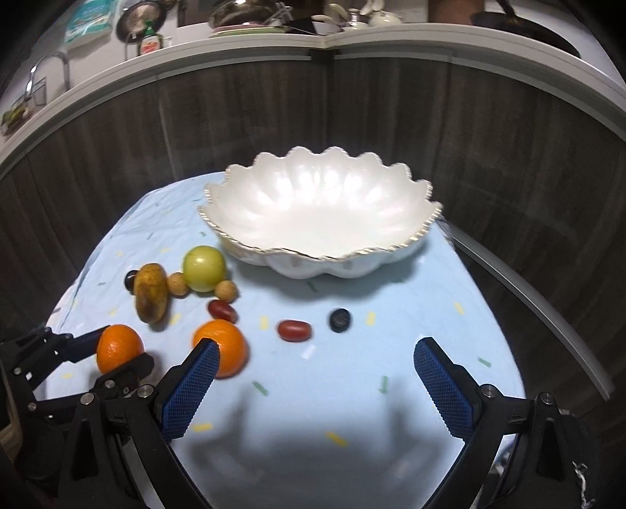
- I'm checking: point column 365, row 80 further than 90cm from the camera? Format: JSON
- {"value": false}
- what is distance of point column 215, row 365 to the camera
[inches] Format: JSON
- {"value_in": 4.0}
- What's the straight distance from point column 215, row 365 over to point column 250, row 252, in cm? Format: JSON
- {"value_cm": 11.7}
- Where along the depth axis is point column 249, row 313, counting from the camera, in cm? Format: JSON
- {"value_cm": 22.1}
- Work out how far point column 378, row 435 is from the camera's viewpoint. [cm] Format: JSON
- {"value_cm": 13.6}
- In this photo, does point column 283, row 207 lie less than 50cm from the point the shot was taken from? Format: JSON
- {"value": true}
